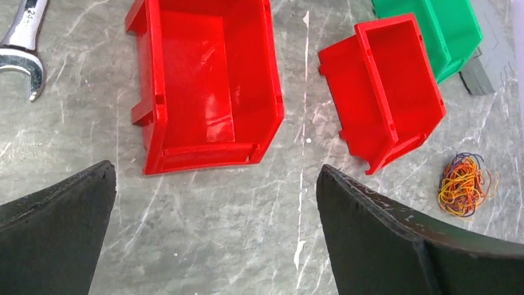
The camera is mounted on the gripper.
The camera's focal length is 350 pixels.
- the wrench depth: 0.280 metres
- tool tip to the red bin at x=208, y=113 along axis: 0.162 metres
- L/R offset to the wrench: 0.173 metres to the left
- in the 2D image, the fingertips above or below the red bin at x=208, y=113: Below
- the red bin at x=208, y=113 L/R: Left
